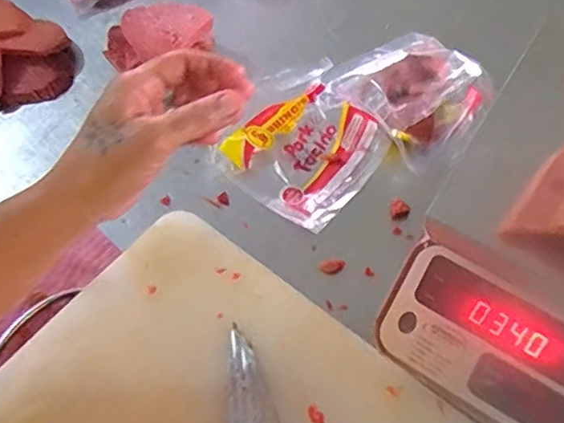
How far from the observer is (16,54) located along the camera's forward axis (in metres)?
0.615

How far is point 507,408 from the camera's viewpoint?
415 millimetres

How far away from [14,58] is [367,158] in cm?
37.8

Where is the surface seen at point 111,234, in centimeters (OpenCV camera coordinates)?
(-14.5, 1.7, 52.8)

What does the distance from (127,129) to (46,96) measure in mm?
328

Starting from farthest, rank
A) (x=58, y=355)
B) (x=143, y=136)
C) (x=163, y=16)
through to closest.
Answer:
1. (x=163, y=16)
2. (x=58, y=355)
3. (x=143, y=136)

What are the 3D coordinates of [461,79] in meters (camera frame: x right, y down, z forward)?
(0.162, -0.120, 0.530)

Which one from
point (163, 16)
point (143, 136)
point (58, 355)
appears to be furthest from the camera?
point (163, 16)

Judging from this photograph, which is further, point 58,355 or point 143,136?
point 58,355

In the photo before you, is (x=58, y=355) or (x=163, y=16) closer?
(x=58, y=355)

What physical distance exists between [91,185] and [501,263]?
0.866 ft

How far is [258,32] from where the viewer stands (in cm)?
68.5

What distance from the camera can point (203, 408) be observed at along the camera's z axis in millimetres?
434

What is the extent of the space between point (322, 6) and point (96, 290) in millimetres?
422

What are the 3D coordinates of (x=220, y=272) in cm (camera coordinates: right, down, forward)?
(-4.7, 4.4, 47.9)

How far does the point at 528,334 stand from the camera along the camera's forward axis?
0.408 meters

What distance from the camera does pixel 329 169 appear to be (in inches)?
22.35

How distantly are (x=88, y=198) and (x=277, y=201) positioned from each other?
0.757 feet

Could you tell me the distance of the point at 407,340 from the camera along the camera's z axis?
43.0 cm

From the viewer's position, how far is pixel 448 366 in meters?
0.423

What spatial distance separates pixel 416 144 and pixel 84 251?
31.1 centimetres

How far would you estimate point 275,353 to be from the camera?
450 millimetres
